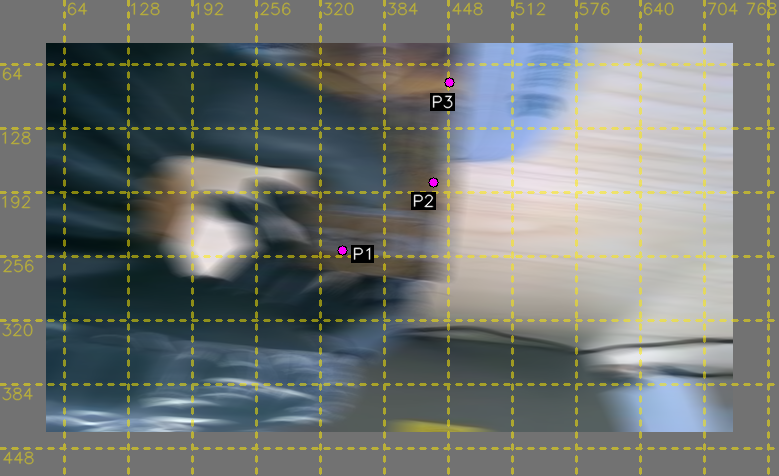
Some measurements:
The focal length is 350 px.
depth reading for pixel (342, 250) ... 128 millimetres
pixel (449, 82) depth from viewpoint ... 123 millimetres
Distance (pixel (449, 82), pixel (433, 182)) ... 36 millimetres
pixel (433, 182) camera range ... 123 millimetres
